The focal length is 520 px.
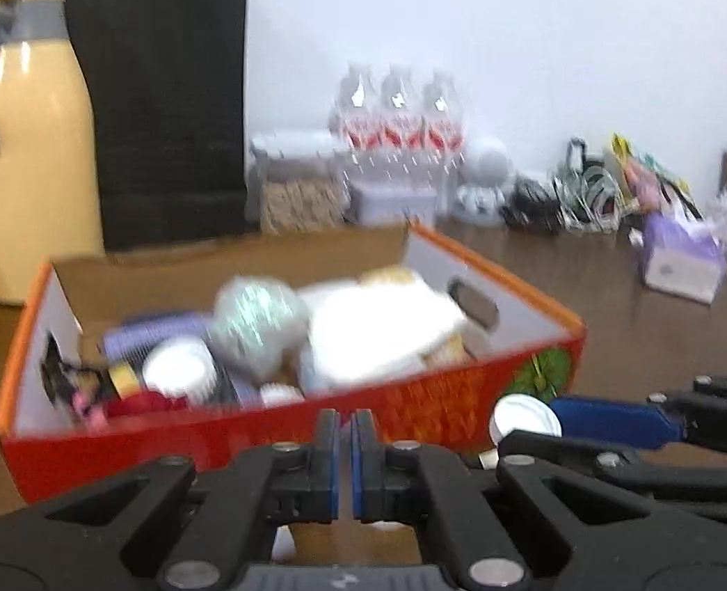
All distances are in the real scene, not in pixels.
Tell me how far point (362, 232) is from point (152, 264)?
0.186 m

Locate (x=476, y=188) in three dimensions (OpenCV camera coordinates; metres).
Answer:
(0.173, -0.162, 0.772)

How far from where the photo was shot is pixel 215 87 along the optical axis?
54.0cm

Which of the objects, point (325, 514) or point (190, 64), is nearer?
point (325, 514)

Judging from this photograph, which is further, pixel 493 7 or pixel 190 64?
pixel 493 7

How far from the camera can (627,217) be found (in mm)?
804

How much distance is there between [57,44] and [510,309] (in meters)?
0.464

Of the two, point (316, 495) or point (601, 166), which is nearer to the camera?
point (316, 495)

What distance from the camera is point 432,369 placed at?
0.251m

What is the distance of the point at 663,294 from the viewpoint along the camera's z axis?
56.0cm

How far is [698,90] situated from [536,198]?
0.548 meters

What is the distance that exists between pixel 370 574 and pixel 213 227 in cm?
58.1

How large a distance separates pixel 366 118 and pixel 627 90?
0.532 m

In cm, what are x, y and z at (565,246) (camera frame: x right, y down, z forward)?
(29.0, -7.0, 70.4)

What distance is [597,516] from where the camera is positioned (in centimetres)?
7.8

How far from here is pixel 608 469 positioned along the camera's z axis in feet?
0.484

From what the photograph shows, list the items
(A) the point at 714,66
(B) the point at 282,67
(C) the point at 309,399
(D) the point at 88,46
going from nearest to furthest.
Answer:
(C) the point at 309,399 → (D) the point at 88,46 → (B) the point at 282,67 → (A) the point at 714,66

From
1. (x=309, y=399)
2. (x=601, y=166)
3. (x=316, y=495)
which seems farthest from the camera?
(x=601, y=166)

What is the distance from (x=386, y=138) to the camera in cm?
69.1

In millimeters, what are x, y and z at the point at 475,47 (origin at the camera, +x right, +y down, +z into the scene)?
(174, -379, 722)

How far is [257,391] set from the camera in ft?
0.997

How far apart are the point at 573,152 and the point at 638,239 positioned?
199 millimetres

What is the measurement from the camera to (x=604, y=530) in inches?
2.60
